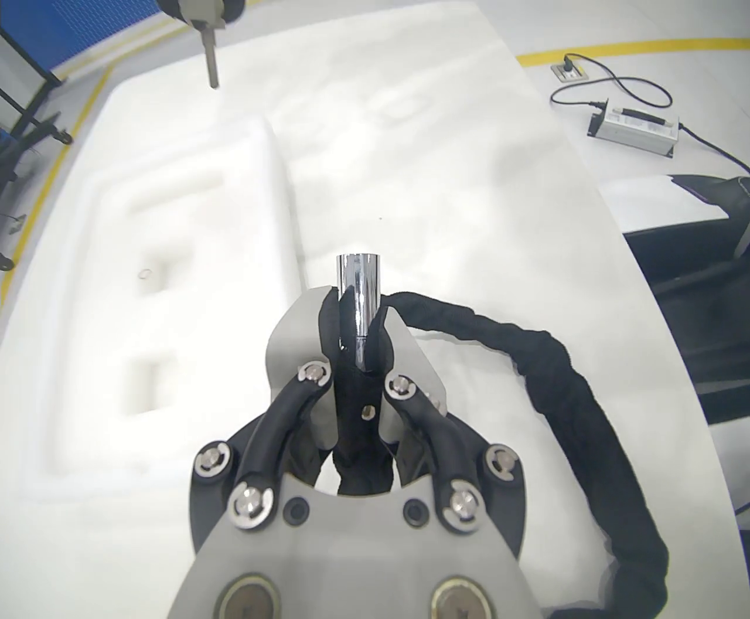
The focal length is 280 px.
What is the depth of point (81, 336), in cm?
21.0
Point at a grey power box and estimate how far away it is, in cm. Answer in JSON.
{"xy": [631, 128], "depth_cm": 85.2}
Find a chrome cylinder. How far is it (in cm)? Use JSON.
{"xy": [358, 271], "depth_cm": 12.2}
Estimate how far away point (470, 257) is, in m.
0.22
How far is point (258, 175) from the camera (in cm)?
23.7
